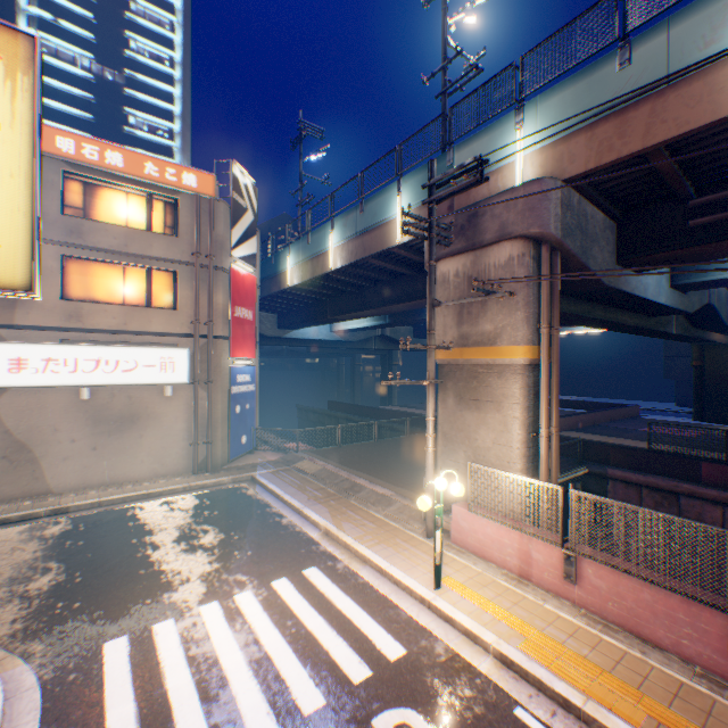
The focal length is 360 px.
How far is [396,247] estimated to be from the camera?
48.2 feet

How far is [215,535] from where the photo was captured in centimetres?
1014

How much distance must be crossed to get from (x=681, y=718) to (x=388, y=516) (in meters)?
7.05

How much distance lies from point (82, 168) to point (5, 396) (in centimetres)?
834

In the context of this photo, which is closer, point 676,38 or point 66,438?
point 676,38

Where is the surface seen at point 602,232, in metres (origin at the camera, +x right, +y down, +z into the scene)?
(7.03, -3.88, 10.74)

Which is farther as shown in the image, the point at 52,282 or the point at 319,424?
the point at 319,424

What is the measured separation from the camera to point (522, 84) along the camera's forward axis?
10258mm

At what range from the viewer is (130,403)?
1400cm

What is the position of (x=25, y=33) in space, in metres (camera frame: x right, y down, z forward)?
(-4.35, -4.24, 4.68)

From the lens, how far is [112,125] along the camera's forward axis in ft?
120

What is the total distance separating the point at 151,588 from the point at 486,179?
1169cm

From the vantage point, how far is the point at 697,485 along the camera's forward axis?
527 inches

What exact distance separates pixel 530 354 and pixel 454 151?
7.42 m

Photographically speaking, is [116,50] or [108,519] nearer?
[108,519]

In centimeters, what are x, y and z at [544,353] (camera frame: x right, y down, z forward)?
(466, -28, 941)

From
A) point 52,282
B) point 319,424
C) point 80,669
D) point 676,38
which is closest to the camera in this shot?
point 80,669

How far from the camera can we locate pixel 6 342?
38.7 ft

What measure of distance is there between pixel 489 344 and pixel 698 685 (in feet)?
23.8

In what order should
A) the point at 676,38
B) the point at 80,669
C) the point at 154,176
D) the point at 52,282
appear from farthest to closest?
the point at 154,176 > the point at 52,282 > the point at 676,38 > the point at 80,669

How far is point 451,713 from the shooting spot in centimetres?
499

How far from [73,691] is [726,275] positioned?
20744 millimetres

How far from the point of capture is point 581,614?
664cm
